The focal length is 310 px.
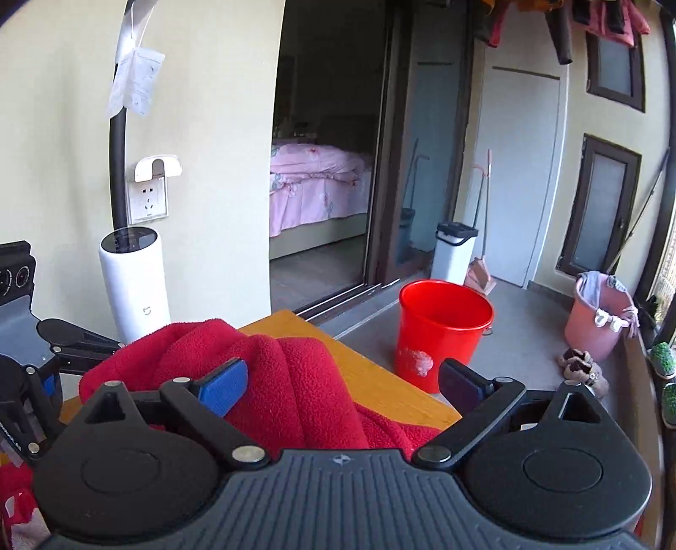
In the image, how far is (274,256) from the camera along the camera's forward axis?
199.3 centimetres

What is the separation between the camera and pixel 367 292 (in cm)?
169.4

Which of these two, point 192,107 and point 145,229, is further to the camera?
point 192,107

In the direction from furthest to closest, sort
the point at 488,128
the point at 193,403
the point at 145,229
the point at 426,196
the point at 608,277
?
the point at 426,196, the point at 488,128, the point at 608,277, the point at 145,229, the point at 193,403

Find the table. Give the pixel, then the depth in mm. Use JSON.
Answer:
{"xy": [380, 381], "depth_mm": 428}

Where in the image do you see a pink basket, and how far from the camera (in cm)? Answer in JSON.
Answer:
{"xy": [589, 334], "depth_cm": 126.9}

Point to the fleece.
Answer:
[271,381]

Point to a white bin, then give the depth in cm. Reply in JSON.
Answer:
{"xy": [454, 250], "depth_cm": 176.0}

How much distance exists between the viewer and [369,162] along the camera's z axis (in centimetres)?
211.2

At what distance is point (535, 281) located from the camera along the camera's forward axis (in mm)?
2027

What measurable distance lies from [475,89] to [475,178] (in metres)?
0.690

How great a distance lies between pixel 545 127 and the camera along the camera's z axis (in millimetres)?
1605

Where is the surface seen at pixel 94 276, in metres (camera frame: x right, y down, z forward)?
(-0.569, -0.025, 0.562)

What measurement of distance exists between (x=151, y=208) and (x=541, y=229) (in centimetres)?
224.1

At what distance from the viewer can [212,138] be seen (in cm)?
68.0

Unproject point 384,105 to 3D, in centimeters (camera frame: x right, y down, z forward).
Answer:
(20.8, -88.8, 135.0)

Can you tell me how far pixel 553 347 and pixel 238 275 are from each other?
1597 mm

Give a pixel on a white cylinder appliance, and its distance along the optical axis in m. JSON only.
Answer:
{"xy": [133, 279], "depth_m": 0.407}

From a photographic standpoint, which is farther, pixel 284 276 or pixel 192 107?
pixel 284 276

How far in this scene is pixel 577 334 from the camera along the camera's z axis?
53.35 inches

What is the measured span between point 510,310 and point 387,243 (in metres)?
0.900

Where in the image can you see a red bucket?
[444,326]

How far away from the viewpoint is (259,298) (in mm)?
1013
